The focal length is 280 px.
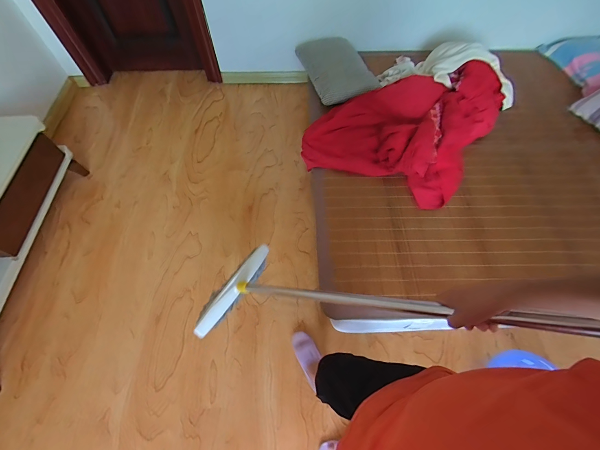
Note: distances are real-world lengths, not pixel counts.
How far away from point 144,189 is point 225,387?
1.155m

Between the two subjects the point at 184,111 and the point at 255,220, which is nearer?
the point at 255,220

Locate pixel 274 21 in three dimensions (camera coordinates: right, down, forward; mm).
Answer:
(-174, -1394, 1940)

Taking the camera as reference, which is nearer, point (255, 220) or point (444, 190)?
point (444, 190)

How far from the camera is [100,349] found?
1.240 meters

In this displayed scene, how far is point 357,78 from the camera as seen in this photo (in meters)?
1.532

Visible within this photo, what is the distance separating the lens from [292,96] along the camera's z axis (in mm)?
2052

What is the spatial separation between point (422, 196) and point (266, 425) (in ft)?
3.890

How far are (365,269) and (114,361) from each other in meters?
1.139

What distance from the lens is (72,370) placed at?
3.926 feet

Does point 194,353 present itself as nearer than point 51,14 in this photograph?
Yes

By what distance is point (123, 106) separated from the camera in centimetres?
201.8

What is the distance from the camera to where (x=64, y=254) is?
1434 mm

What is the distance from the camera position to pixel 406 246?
1.260 meters

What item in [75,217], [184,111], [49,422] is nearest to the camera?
[49,422]

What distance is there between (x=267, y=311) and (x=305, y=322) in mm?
186

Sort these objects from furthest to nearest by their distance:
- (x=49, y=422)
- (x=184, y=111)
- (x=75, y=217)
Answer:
(x=184, y=111)
(x=75, y=217)
(x=49, y=422)

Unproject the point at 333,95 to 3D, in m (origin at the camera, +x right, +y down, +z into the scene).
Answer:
(0.179, -0.689, 1.508)

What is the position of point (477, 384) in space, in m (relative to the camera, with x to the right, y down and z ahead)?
(0.157, 0.141, 0.250)

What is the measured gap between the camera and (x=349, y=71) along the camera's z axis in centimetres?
150.4

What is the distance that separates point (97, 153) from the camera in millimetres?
1729

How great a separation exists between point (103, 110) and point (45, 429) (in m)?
1.869

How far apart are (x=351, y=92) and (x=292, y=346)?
132.7 cm
